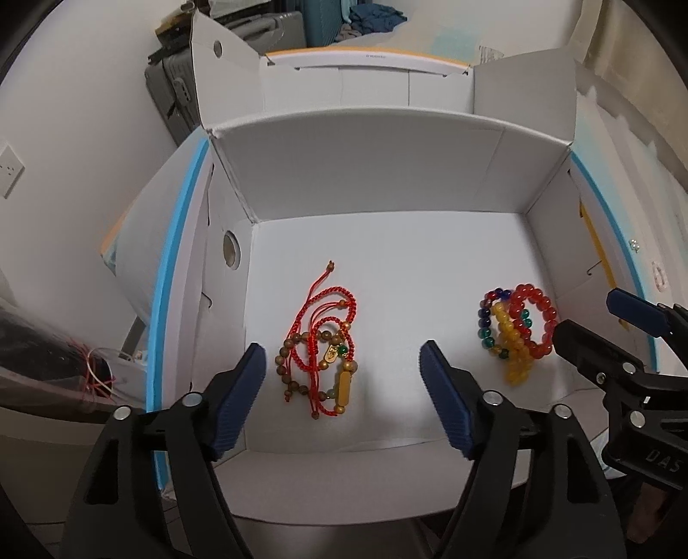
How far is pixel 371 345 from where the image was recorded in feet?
0.699

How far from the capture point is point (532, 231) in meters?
0.257

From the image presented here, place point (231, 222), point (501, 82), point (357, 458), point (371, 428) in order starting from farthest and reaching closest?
point (501, 82) > point (231, 222) > point (371, 428) > point (357, 458)

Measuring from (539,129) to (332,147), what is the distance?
0.817 feet

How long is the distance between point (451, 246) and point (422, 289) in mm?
60

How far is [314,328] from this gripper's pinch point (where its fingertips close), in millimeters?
76

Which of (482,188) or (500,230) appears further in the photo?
(500,230)

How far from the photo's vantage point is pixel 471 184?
0.747 ft

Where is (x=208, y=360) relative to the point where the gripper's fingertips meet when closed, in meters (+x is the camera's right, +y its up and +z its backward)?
(-0.086, -0.016, -0.020)

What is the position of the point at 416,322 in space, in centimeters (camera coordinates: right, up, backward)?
(6.4, -3.4, -22.0)

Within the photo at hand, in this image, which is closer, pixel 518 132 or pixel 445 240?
pixel 518 132

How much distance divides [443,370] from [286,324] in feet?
0.517

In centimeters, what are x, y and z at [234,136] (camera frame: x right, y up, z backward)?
(-8.1, 10.9, -16.5)

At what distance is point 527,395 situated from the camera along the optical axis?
0.611 feet

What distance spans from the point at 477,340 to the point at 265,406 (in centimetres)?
19.2

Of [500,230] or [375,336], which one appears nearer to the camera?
[375,336]

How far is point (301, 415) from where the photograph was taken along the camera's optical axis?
0.629 feet

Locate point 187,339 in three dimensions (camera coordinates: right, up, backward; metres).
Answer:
(-0.086, -0.032, -0.128)

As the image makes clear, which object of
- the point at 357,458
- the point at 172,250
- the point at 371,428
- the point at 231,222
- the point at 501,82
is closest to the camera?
the point at 172,250

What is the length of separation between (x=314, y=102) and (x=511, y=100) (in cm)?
28.5

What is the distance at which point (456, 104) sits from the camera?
1.089 ft

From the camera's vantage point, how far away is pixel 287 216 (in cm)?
26.1

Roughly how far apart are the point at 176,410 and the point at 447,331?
0.209 m

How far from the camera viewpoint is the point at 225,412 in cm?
7.1

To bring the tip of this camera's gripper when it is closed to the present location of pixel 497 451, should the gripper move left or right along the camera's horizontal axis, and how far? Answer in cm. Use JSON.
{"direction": "right", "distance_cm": 4.1}

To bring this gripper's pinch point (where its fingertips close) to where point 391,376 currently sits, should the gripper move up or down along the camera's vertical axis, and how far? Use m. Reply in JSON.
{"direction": "down", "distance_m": 0.041}

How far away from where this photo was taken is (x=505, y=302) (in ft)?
0.705
